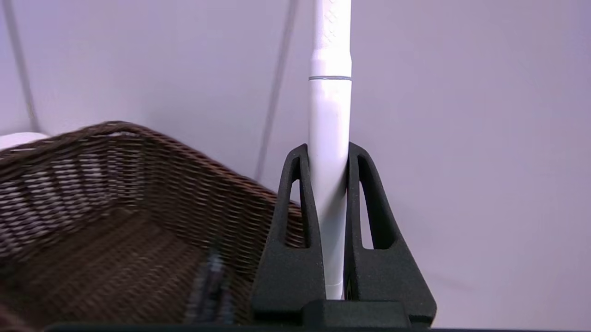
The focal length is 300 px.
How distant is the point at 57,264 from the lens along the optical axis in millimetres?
287

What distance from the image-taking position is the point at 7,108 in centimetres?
46.0

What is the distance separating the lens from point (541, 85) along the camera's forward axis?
0.593 ft

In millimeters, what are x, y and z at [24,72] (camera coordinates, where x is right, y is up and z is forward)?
(-414, 147, 451)

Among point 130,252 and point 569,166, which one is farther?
point 130,252

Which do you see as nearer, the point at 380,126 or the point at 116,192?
the point at 380,126

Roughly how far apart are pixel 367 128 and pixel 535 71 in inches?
4.34

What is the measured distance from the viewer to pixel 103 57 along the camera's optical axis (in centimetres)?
35.4

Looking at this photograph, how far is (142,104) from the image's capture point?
1.154 feet

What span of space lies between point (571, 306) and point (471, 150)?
13.9 centimetres

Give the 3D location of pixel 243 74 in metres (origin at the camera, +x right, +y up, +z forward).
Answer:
(-0.050, 0.087, 0.274)

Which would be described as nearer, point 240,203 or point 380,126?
point 380,126

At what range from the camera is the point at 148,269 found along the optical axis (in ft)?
1.020

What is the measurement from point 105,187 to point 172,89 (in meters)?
0.141

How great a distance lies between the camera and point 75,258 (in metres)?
0.298

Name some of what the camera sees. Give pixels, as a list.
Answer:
- pen (328, 110)

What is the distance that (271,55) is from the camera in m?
0.255

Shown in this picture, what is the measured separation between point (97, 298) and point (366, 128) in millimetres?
283
